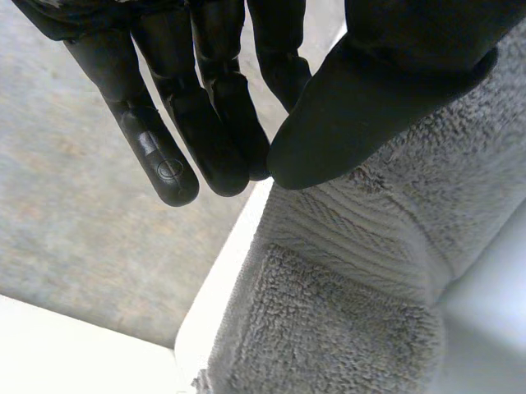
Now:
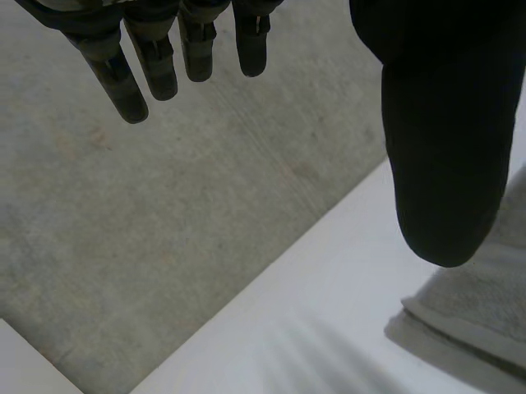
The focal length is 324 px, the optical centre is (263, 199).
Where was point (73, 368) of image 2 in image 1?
[130, 328]
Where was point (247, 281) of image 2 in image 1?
[236, 218]
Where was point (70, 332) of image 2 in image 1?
[115, 305]
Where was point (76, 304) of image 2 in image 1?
[111, 284]
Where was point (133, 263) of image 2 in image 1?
[141, 237]
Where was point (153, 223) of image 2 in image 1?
[144, 201]
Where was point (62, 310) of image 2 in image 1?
[102, 292]
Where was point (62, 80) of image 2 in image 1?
[10, 108]
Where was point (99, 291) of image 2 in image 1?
[125, 268]
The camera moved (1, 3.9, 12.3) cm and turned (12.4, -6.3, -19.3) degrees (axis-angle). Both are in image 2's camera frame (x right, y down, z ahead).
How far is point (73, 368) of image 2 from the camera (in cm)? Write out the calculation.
Same point in image 1: (130, 328)
Lens distortion: small
Without the rotation = (130, 328) rotated by (-12.4, 6.3, 19.3) degrees = (110, 357)
Disparity in x = 110 − 73 = 37 px
Pixels from centre = 110 − 263 = -153 px
Depth = (focal length × move right − pixels from centre × move ahead) / disparity = (324 × 1 − (-153) × 12.3) / 37 = (324 − (-1881.9)) / 37 = 2205.9 / 37 = 59.6 cm
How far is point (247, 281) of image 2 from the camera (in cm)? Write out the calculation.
Same point in image 1: (236, 218)
Lens distortion: small
Without the rotation = (236, 218) rotated by (-12.4, 6.3, 19.3) degrees = (254, 284)
Disparity in x = 254 − 247 = 7 px, too small to triangulate
Estimated depth ≈ 67.0 cm
